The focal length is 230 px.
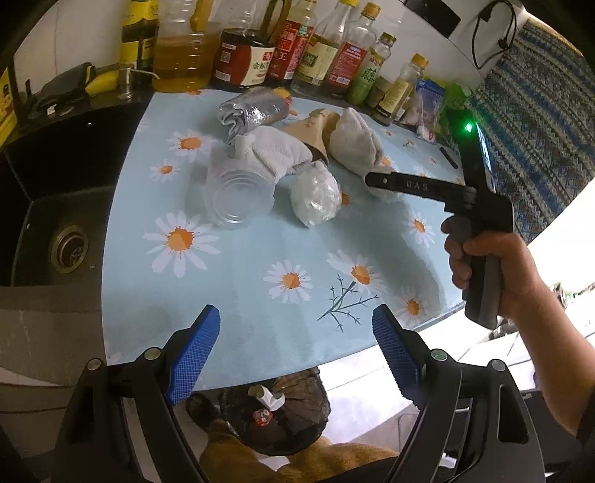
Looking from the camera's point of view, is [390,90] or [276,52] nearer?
[276,52]

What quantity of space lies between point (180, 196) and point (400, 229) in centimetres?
26.4

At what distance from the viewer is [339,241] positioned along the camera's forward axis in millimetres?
237

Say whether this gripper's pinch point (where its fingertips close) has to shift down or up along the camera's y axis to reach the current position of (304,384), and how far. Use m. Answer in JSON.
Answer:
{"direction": "down", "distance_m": 0.305}

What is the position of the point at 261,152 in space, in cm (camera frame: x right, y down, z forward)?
(-3.5, -9.1, 20.3)

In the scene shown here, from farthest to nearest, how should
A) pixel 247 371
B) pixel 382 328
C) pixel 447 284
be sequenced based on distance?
pixel 447 284
pixel 247 371
pixel 382 328

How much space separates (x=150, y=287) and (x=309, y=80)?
43.3cm

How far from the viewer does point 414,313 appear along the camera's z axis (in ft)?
0.744

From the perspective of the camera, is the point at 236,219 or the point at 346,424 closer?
the point at 236,219

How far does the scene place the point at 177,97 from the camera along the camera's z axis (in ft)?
0.899

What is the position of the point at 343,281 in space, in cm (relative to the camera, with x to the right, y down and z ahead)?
(4.3, 3.1, 21.6)

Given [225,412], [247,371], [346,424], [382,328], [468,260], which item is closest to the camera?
[382,328]

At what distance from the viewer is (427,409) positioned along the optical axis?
0.048 meters

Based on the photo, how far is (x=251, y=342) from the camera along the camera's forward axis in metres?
0.162

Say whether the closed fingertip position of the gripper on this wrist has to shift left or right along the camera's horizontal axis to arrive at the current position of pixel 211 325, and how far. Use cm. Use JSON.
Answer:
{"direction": "left", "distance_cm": 4.4}

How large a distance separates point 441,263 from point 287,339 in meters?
0.246

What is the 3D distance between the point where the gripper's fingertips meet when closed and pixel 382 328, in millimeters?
50

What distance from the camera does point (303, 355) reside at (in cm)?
17.0

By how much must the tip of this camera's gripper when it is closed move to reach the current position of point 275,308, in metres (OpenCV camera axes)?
(-0.019, 0.014, 0.051)

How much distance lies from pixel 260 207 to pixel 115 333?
0.169m

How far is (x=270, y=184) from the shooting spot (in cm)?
20.1

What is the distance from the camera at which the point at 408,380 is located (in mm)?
71

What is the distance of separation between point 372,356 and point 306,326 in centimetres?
116.1

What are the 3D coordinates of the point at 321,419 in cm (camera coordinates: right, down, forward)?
(5.3, 40.2, 42.9)

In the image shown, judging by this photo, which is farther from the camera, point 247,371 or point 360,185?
point 360,185

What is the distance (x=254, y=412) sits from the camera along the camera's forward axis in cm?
46.0

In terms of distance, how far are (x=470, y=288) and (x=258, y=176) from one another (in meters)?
0.235
